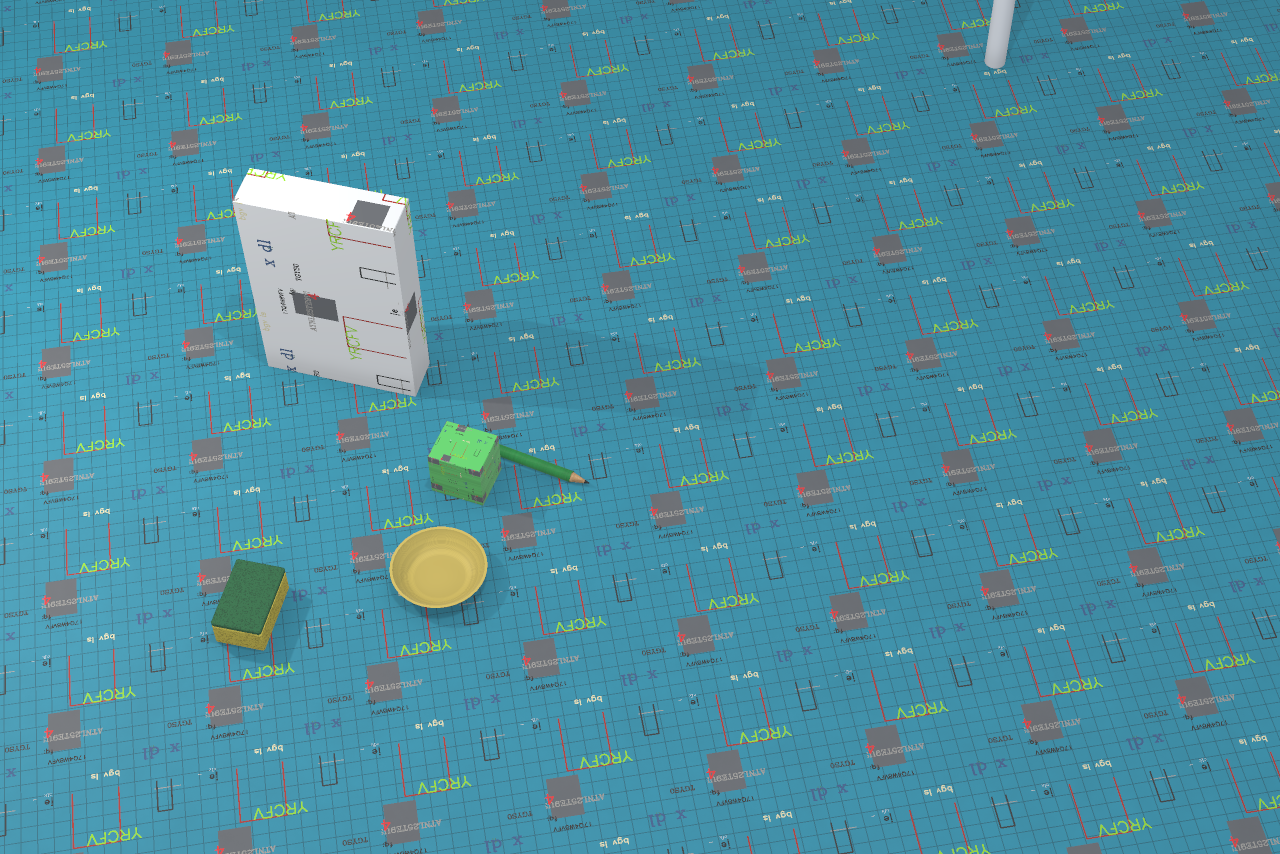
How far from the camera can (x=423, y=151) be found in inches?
117.29

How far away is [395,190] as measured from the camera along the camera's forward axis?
293.7 cm

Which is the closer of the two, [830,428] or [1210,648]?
[1210,648]

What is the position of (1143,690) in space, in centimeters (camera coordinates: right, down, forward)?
(55.0, 28.8, 247.3)

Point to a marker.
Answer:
(540, 465)

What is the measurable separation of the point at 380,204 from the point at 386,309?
14.2cm

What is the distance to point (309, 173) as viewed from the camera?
2956 mm

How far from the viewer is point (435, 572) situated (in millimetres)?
2569

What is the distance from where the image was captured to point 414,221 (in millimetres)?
2903

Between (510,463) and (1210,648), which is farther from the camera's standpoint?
(510,463)

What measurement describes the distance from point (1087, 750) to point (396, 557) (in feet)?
2.60

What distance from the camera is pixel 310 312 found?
2.65m

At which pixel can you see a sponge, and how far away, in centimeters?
(250, 604), 250.3 centimeters

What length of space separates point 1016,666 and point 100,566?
40.94 inches

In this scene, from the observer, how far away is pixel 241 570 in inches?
99.61

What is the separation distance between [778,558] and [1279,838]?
62.2 cm

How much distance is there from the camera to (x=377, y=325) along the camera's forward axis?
2.64 meters

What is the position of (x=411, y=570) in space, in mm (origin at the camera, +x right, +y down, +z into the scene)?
(-260, 163, 2569)
